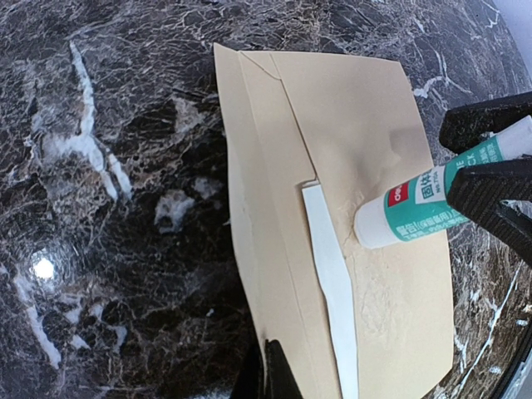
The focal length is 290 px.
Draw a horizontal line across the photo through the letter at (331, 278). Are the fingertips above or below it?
The fingertips appear below the letter at (331, 278) in the photo.
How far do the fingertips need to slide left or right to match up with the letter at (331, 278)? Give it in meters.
Looks like 0.029 meters right.
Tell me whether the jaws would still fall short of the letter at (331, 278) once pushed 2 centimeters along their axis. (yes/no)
Yes
